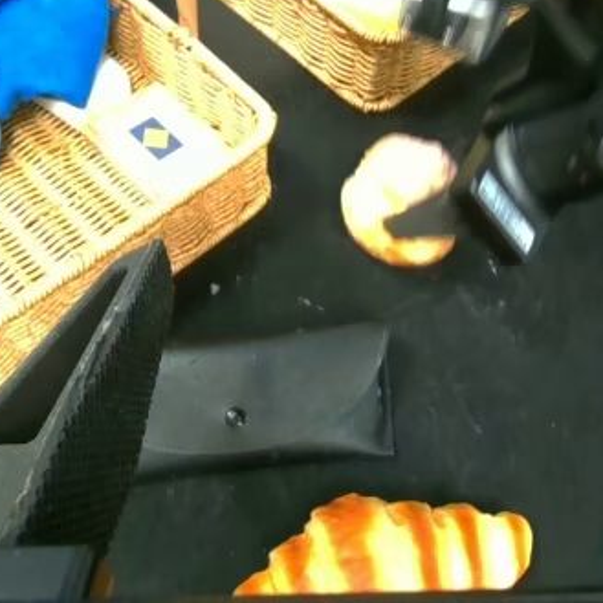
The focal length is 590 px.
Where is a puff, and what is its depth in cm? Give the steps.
Position in the image: (398, 200)
Edges: (396, 264), (399, 134)
Span in pixels = √((399 - 396)² + (264 - 134)²) = 130 px
True span ≈ 7.7 cm
Depth = focal length × true span / span in pixels = 590 × 7.7 / 130 = 34.9 cm
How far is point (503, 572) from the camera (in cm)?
27.4
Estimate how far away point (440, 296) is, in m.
0.375
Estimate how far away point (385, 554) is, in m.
0.254
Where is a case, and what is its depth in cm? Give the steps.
Position in the image: (263, 415)
Edges: (257, 340), (269, 460)
Span in pixels = √((269 - 257)² + (460 - 340)²) = 121 px
True span ≈ 6.0 cm
Depth = focal length × true span / span in pixels = 590 × 6.0 / 121 = 29.3 cm
